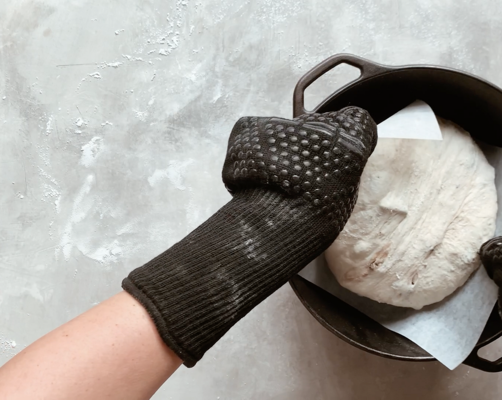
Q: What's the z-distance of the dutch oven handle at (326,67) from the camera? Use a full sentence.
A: The dutch oven handle at (326,67) lies at roughly 0.530 meters from the camera.
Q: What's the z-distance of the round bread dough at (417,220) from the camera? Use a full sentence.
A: The round bread dough at (417,220) lies at roughly 0.556 meters from the camera.
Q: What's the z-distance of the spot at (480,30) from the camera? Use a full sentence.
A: The spot at (480,30) lies at roughly 0.629 meters from the camera.
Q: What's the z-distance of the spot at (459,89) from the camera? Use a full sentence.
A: The spot at (459,89) lies at roughly 0.550 meters from the camera.
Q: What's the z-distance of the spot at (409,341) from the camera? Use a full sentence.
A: The spot at (409,341) lies at roughly 0.576 meters from the camera.
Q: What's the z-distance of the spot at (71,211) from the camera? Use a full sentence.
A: The spot at (71,211) lies at roughly 0.665 meters from the camera.
